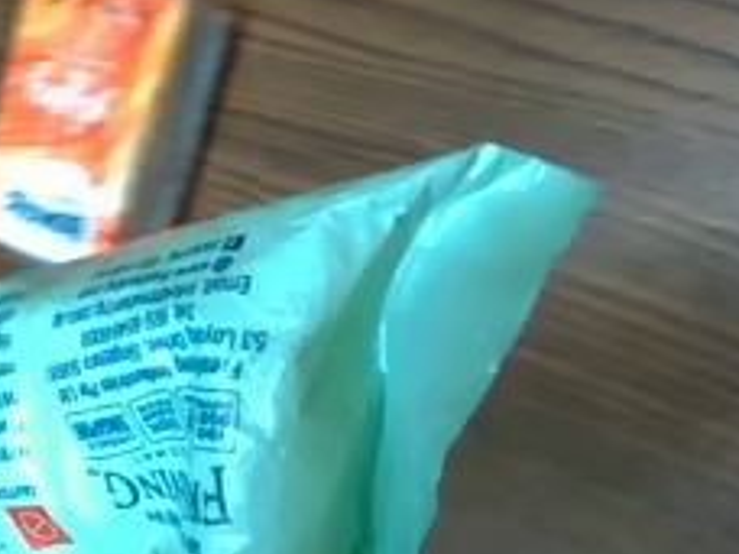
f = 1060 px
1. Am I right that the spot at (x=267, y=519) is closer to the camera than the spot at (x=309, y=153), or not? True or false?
true
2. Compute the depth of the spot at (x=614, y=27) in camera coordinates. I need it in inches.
9
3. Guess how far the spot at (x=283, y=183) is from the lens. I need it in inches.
10
